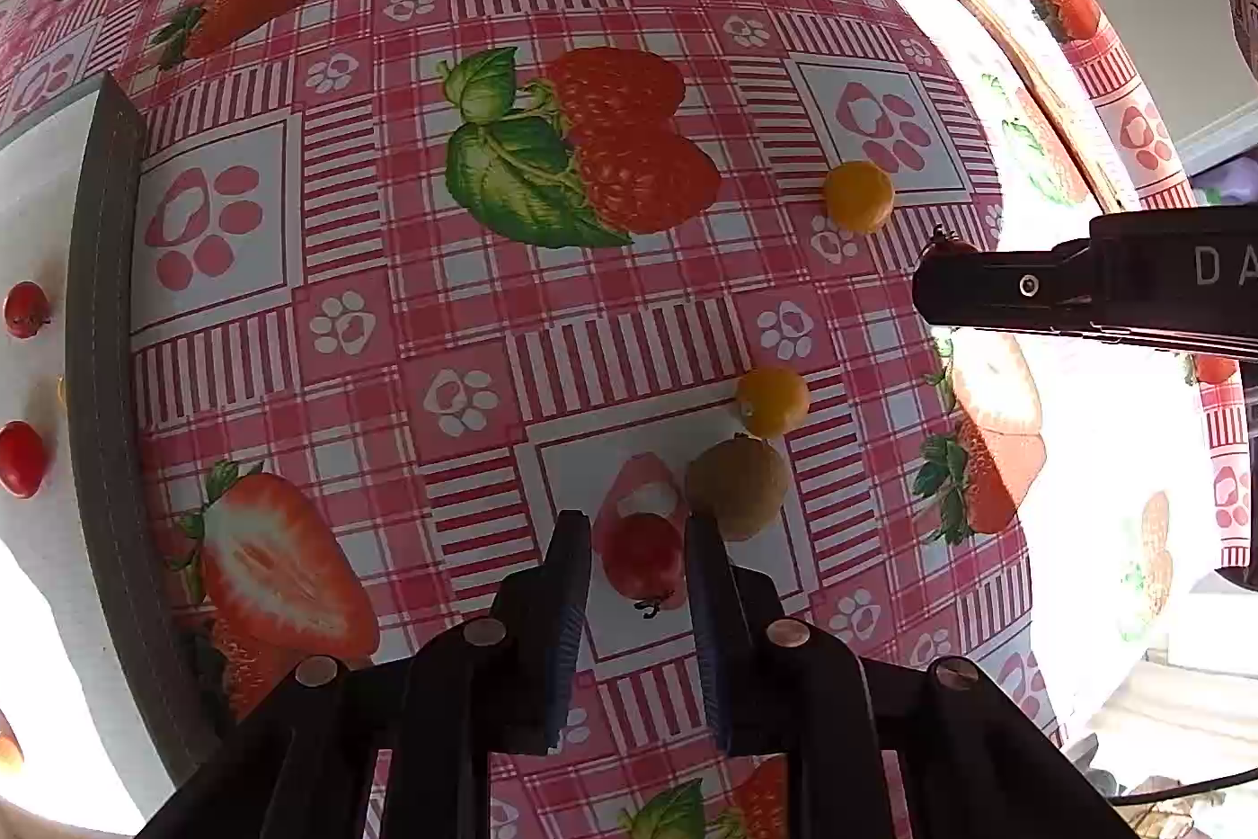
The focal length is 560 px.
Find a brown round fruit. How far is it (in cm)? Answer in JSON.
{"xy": [739, 482], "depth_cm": 13.7}
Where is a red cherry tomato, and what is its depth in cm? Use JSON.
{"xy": [639, 558], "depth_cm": 14.1}
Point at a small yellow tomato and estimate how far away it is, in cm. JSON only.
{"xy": [774, 400], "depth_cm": 14.4}
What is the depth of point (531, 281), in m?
0.150
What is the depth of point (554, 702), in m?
0.069
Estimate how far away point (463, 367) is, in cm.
14.3
